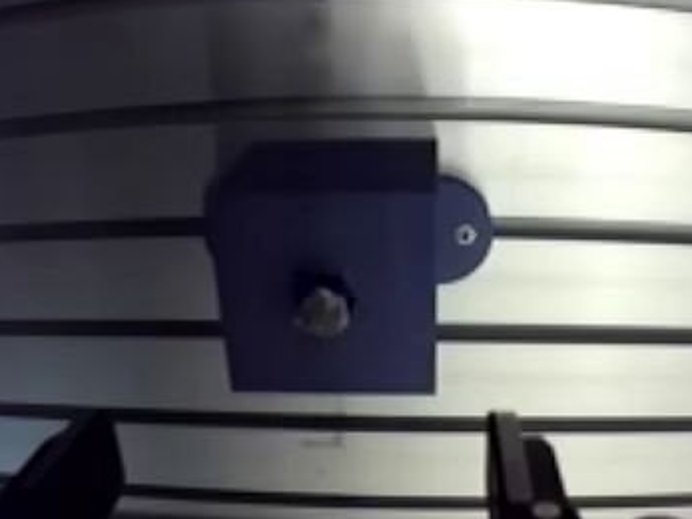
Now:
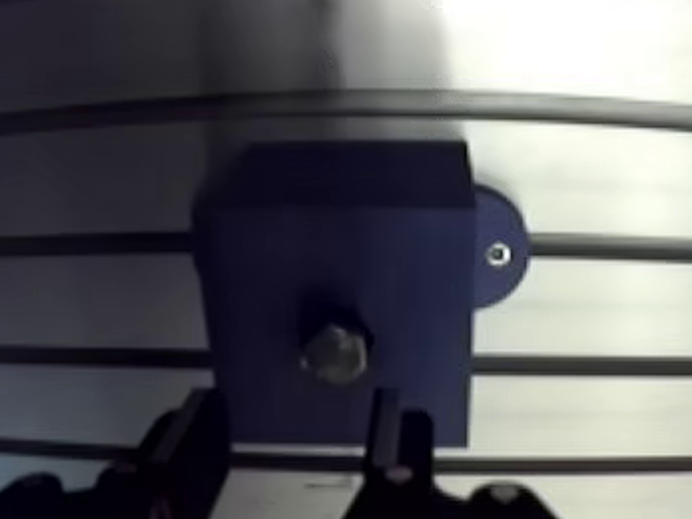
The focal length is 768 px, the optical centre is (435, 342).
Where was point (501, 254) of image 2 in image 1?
[467, 235]
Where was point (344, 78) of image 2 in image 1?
[334, 87]
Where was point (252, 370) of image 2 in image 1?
[256, 329]
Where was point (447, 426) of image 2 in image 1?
[417, 379]
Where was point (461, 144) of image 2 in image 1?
[431, 141]
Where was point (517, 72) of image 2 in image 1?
[482, 80]
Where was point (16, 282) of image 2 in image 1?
[49, 263]
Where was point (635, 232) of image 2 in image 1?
[587, 216]
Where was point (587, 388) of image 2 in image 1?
[550, 354]
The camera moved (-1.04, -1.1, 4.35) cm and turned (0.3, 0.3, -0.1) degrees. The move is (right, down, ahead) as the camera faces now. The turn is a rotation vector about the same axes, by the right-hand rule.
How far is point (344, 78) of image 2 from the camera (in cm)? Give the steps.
In image 1: (334, 87)
Lens distortion: too large to triangulate
Depth by eye ≈ 24.1 cm
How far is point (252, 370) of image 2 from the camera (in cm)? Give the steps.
In image 1: (256, 329)
Lens distortion: small
With the camera's turn undone = (256, 329) rotated by (-0.3, -0.3, 0.1) degrees = (252, 333)
Parallax in y = 333 − 370 = -37 px
Pixels from centre = 333 − 342 = -9 px
Depth = (focal length × move down − pixels from centre × move ahead) ÷ parallax = (768 × (-1.1) − (-9) × 4.35) ÷ (-37) = (-844.8 − (-39.15)) ÷ (-37) = -805.65 ÷ (-37) = 21.8 cm
